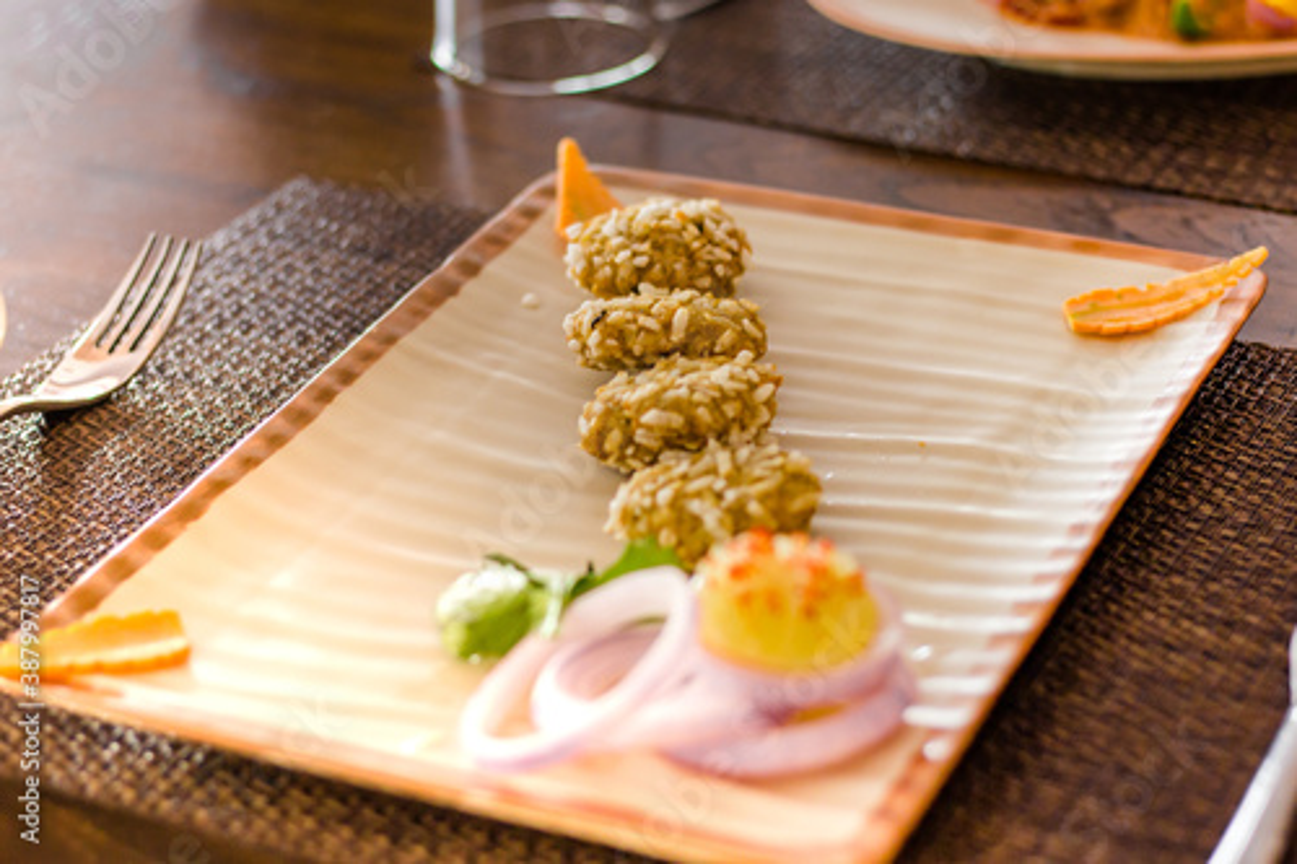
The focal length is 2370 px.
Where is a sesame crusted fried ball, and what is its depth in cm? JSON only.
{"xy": [714, 496], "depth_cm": 52.5}
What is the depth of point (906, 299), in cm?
63.4
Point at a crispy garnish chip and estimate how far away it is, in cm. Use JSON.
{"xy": [1155, 299], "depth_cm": 61.3}
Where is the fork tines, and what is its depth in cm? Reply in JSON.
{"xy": [146, 294], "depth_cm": 65.8}
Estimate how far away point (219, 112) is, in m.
0.83
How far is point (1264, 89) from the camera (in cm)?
79.5
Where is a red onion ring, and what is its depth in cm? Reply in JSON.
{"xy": [735, 704], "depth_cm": 46.7}
